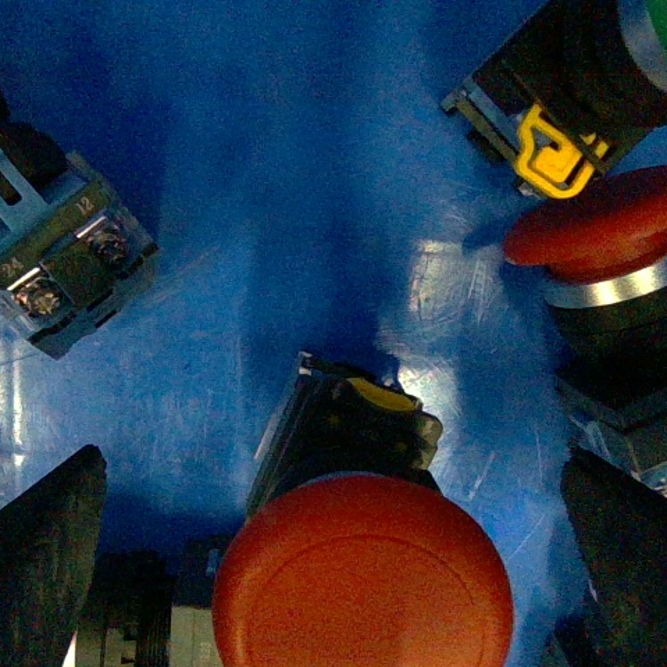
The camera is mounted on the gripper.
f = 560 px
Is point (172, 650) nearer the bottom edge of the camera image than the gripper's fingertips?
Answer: Yes
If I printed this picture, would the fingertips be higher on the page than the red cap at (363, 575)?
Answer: Yes
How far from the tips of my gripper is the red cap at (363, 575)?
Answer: Around 3.8 cm
